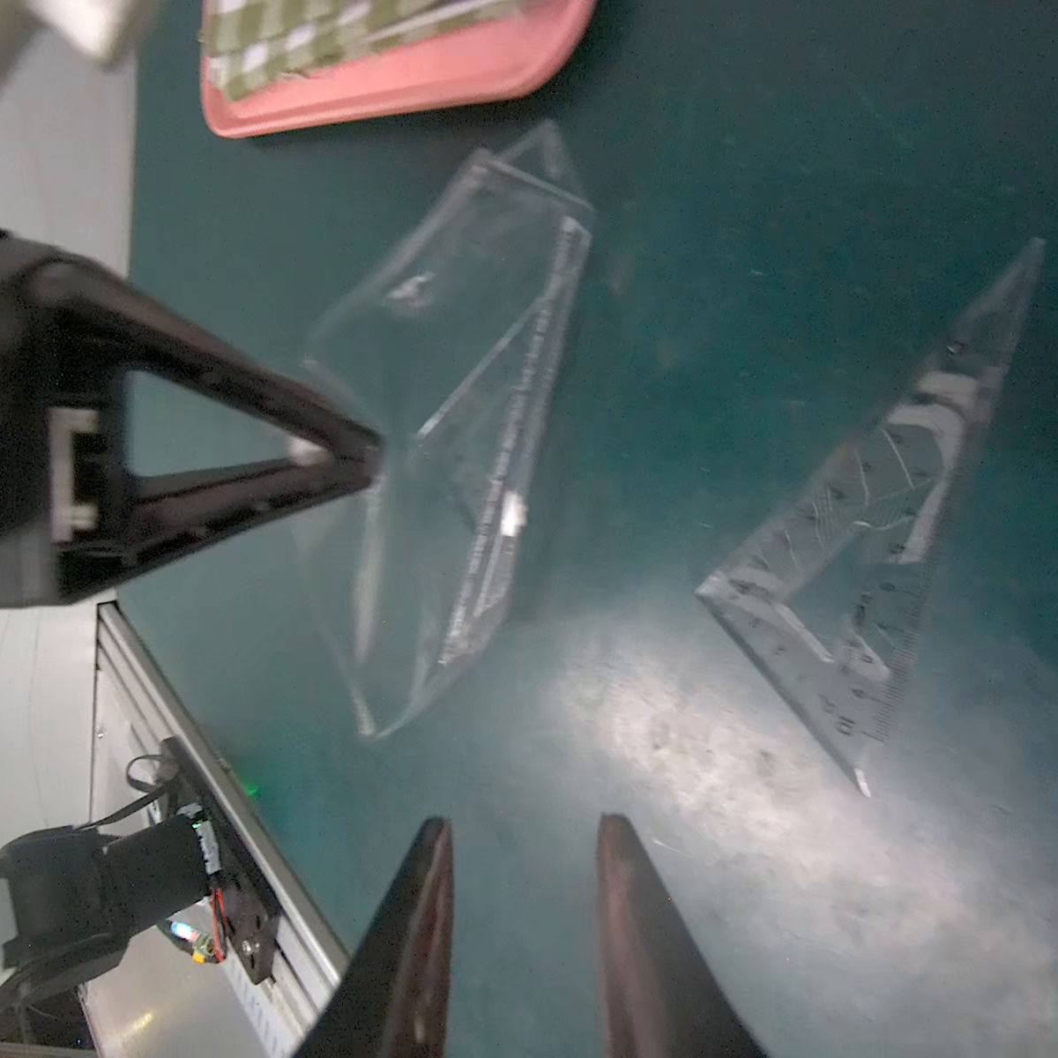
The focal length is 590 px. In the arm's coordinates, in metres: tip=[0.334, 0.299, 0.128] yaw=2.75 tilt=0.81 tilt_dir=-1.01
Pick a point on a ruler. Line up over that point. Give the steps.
Ruler: pixel (821, 592)
Going straight down, the gripper lands at: (763, 683)
Error right in the image ~ 0.016 m
Error up in the image ~ 0.028 m
Image right, in the arm's axes = (cos(yaw), sin(yaw)) = (cos(2.75), sin(2.75)) = (-0.924, 0.382)
Image up, in the arm's axes = (-sin(yaw), cos(yaw)) = (-0.382, -0.924)
Move = error right * image right + error up * image up = 0.016 * (-0.924, 0.382) + 0.028 * (-0.382, -0.924) = (-0.025, -0.020) m
New position = tip + move = (0.334, 0.299) + (-0.025, -0.020) = (0.309, 0.279) m
Length of the move = sqrt((-0.025)**2 + (-0.020)**2) = 0.032 m
Lined up before the move (within 0.02 m)? 0.032 >= 0.02, so no
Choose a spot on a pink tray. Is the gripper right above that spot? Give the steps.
Pink tray: pixel (497, 60)
Going straight down, the gripper lands at: (763, 683)
Error right in the image ~ -0.101 m
Error up in the image ~ 0.217 m
Image right, in the arm's axes = (cos(yaw), sin(yaw)) = (cos(2.75), sin(2.75)) = (-0.924, 0.382)
Image up, in the arm's axes = (-sin(yaw), cos(yaw)) = (-0.382, -0.924)
Move = error right * image right + error up * image up = -0.101 * (-0.924, 0.382) + 0.217 * (-0.382, -0.924) = (0.010, -0.239) m
New position = tip + move = (0.334, 0.299) + (0.010, -0.239) = (0.344, 0.060) m
Length of the move = sqrt(0.010**2 + (-0.239)**2) = 0.239 m
Lined up (within 0.02 m)? 0.239 >= 0.02, so no
